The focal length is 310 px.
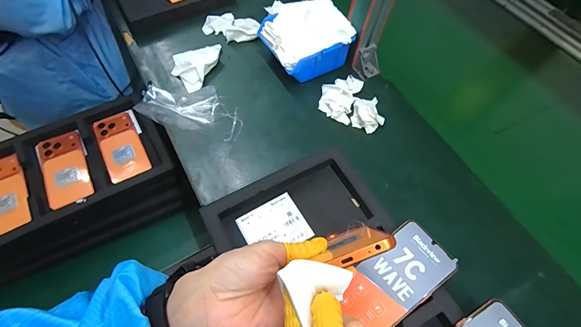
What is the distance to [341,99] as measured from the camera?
535mm

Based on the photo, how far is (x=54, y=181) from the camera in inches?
21.86

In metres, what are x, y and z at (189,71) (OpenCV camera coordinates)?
(-0.178, -0.163, 0.547)

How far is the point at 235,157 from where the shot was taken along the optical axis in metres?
0.48

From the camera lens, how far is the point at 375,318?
357 millimetres

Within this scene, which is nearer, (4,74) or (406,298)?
(406,298)

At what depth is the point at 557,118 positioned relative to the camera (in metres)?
1.16

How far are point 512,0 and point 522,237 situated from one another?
56.8cm

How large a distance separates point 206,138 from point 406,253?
33.7 cm

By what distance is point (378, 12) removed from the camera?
500 millimetres

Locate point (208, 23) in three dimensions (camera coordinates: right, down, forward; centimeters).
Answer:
(-16.1, -27.5, 61.1)

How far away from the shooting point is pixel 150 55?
1.881 ft

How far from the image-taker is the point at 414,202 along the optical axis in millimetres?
460

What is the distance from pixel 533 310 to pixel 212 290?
1.324 feet

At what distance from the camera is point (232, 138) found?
0.50 m

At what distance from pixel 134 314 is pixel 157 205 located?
16.65 inches

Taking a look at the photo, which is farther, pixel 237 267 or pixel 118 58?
pixel 118 58

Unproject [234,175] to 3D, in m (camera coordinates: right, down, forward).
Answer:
(-0.085, 0.018, 0.466)

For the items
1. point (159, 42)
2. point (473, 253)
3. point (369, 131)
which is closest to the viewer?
point (473, 253)

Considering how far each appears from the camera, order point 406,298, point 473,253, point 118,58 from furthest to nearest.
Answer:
1. point 118,58
2. point 473,253
3. point 406,298

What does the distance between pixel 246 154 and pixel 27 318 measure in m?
0.31

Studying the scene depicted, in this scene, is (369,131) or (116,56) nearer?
(369,131)

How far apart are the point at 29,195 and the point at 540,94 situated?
153.5 centimetres
